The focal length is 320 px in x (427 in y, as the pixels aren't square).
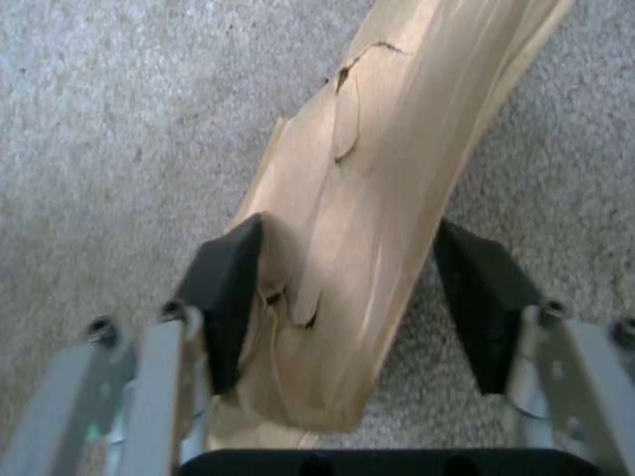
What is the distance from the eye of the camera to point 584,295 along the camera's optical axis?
0.411 feet

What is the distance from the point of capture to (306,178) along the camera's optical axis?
0.13 meters

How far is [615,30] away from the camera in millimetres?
140

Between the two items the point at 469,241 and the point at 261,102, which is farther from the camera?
the point at 261,102

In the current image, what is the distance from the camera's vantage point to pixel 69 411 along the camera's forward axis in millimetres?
63

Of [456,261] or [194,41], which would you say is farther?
[194,41]

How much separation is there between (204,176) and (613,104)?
0.18 metres

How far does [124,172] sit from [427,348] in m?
0.16

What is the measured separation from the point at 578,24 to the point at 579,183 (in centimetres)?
5.6

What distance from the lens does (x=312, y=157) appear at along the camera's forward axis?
0.13 meters

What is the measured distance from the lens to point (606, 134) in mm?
134

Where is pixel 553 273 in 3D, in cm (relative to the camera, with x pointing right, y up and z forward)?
(9.5, -1.0, 12.9)

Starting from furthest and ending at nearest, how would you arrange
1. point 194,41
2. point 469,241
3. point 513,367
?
point 194,41
point 469,241
point 513,367

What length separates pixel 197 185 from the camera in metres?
0.16

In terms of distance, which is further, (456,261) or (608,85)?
(608,85)

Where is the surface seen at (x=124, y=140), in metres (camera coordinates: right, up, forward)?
(-0.105, 0.040, 0.172)

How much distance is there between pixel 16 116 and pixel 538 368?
0.27 metres

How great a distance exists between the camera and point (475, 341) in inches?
3.87

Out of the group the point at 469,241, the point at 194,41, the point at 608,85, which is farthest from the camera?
the point at 194,41

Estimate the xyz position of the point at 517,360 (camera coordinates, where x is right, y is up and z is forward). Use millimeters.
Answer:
(52, -24, 84)

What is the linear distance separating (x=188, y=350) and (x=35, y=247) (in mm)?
155

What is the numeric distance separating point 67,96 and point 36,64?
31 millimetres

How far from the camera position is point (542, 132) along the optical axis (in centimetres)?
13.8
